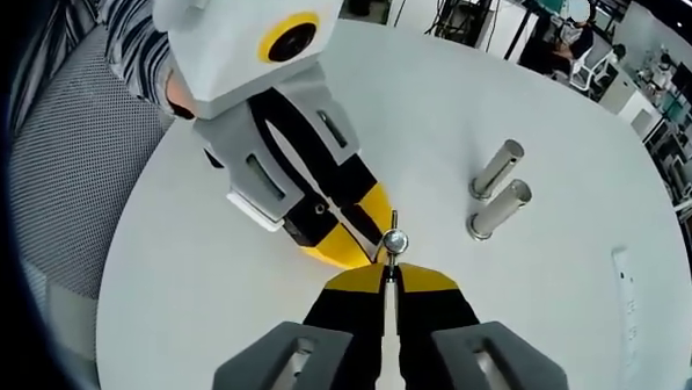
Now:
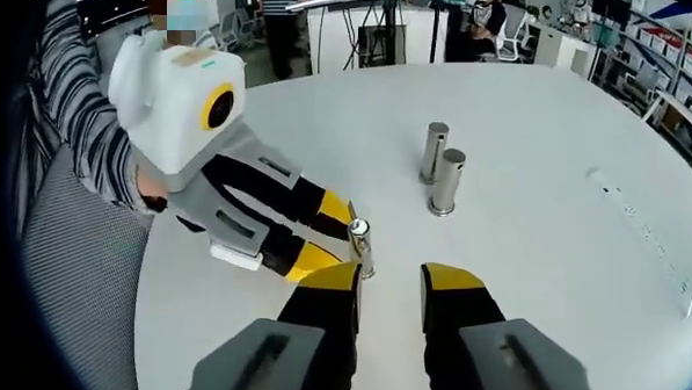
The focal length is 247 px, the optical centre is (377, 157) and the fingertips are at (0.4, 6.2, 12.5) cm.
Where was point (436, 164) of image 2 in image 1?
[494, 183]
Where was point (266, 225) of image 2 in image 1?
[301, 190]
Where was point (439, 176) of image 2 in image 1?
[494, 200]
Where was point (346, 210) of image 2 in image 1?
[388, 215]
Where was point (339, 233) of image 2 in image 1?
[371, 236]
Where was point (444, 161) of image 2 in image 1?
[508, 191]
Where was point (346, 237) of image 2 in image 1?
[377, 242]
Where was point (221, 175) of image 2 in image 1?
[269, 111]
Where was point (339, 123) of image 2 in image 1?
[407, 91]
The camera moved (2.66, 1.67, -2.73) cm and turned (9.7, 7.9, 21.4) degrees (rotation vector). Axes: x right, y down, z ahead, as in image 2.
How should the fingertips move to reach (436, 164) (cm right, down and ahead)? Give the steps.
Same point in image 1: (494, 183)
Lens distortion: too large to triangulate
Depth by eye ≈ 24.2 cm
Right of the camera = (x - centre x) · depth / focal length = (436 - 377) · 24.2 / 247 = 5.8 cm
Down from the camera = (y - centre y) · depth / focal length = (164 - 157) · 24.2 / 247 = 0.7 cm
Offset = (right, down, depth) - fingertips = (5.8, 0.7, 24.2) - (0.4, 6.2, 12.5) = (5.4, -5.5, 11.7) cm
Would closing now pinch that exact spot? no
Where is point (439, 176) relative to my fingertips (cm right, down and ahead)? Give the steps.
Same point in image 1: (494, 200)
Lens distortion: too large to triangulate
Depth by eye ≈ 20.5 cm
Right of the camera ≈ 5.3 cm
Down from the camera ≈ 1.6 cm
Offset = (right, down, depth) - fingertips = (5.3, 1.6, 20.5) - (0.4, 6.2, 12.5) = (4.9, -4.6, 8.0) cm
Would closing now pinch that exact spot? no
